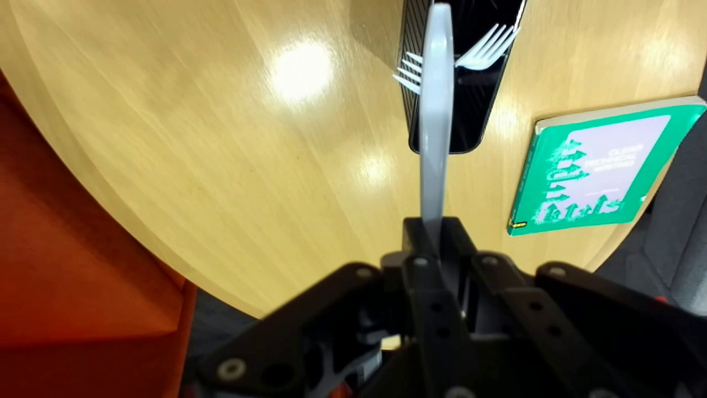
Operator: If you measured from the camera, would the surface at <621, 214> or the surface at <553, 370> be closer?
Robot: The surface at <553, 370>.
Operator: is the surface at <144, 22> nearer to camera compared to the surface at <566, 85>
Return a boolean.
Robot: True
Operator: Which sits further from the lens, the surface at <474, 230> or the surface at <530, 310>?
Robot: The surface at <474, 230>.
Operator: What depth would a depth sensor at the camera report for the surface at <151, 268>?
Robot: ~100.8 centimetres.
